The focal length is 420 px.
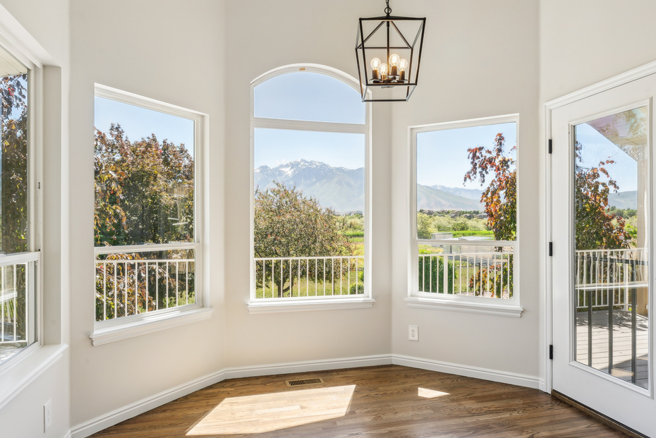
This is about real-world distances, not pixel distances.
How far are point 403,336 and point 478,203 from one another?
4.38 ft

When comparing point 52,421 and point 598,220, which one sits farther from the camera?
point 598,220

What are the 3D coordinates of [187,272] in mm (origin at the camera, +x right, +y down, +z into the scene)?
(-1076, 413, 3192)

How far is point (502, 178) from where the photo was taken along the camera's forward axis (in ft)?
11.2

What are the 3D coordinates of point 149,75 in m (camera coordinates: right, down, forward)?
(-1.21, -0.96, 2.83)

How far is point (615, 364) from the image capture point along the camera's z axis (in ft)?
8.39

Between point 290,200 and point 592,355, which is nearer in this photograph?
point 592,355

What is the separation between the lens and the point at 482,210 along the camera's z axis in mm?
3472

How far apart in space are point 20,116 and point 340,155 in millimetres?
2344

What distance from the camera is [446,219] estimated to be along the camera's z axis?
142 inches

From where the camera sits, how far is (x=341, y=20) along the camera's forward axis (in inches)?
144

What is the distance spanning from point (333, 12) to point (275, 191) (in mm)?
1629

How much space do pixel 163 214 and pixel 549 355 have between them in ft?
9.99

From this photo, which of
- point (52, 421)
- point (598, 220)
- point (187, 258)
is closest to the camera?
point (52, 421)

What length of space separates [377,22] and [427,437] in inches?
131

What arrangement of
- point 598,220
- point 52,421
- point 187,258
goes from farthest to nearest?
1. point 187,258
2. point 598,220
3. point 52,421

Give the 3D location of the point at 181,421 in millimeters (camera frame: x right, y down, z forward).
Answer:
(-944, 1307, 2660)

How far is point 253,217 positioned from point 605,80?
8.71 ft

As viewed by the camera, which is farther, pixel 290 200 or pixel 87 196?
pixel 290 200

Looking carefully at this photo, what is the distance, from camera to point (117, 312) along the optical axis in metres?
2.74

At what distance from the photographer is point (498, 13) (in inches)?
131

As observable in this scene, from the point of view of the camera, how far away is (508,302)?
3346mm

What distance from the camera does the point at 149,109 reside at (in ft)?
9.68
